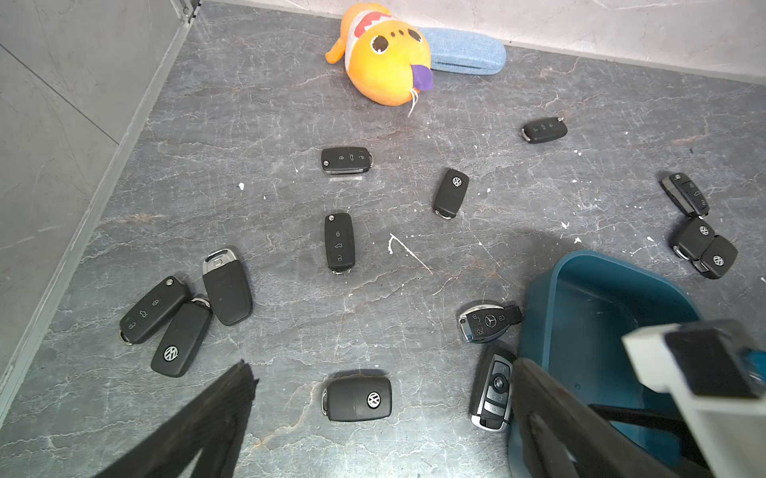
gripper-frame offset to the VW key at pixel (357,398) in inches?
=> Left: 0.9 inches; down: 6.7 inches; forward: 4.0 inches
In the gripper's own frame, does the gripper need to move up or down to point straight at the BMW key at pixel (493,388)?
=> Down
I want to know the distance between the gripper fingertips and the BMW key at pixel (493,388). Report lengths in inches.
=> 9.3 inches
